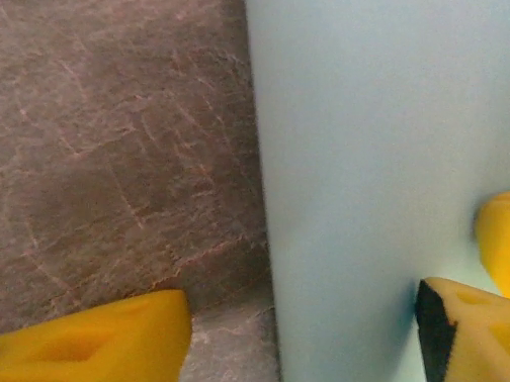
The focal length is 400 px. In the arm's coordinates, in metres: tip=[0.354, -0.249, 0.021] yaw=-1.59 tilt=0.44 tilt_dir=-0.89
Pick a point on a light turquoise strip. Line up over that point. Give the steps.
Light turquoise strip: pixel (399, 20)
Going straight down, the gripper lands at: (296, 288)
Gap right in the picture ~ 0.027 m
Gap up in the picture ~ 0.065 m
Picture right, in the arm's axes = (cos(yaw), sin(yaw)) = (cos(-1.59), sin(-1.59)) = (-0.019, -1.000)
Picture up, in the arm's axes = (-sin(yaw), cos(yaw)) = (1.000, -0.019)
Move = gap right * picture right + gap up * picture up = 0.027 * (-0.019, -1.000) + 0.065 * (1.000, -0.019) = (0.064, -0.028) m
New position = tip + move = (0.354, -0.249) + (0.064, -0.028) = (0.418, -0.277) m
Length of the move = sqrt(0.064**2 + (-0.028)**2) = 0.070 m
Already lined up (within 0.02 m)? 0.070 >= 0.02, so no
